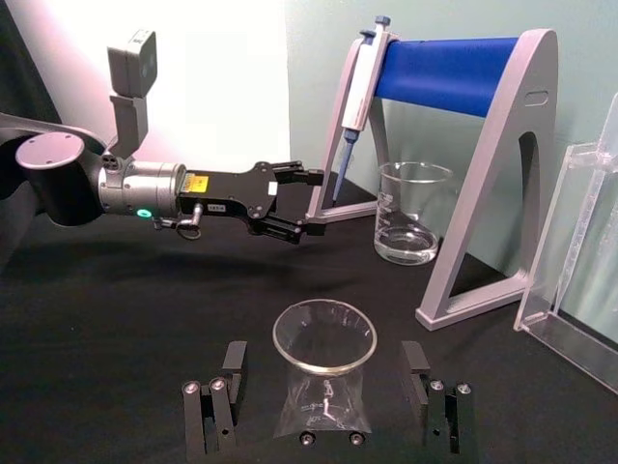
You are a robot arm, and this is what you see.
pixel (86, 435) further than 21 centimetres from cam Yep
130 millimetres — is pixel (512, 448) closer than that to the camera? Nope
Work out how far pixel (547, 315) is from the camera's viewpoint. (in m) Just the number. 0.384
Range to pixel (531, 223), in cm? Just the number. 40.0
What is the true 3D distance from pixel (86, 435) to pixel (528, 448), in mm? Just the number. 323
